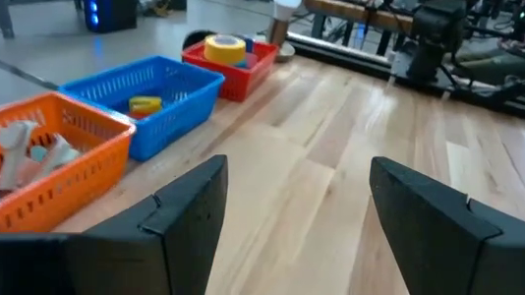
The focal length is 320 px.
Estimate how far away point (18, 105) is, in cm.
28.4
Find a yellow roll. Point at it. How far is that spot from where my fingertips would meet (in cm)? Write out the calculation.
Where the fingertips would meet: pixel (302, 177), depth ≈ 11.0 cm
Yellow roll: pixel (225, 47), depth ≈ 46.1 cm
Forward = object depth − fingertip depth = 46.1 − 11.0 = 35.1 cm
Right of the fingertips ≈ -7.8 cm
Down from the fingertips ≈ -12.5 cm
Straight-line distance = √(forward² + right² + down²) = √(35.1² + (-7.8)² + (-12.5)²) = 38.1 cm
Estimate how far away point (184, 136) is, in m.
0.384
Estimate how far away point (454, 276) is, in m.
0.066
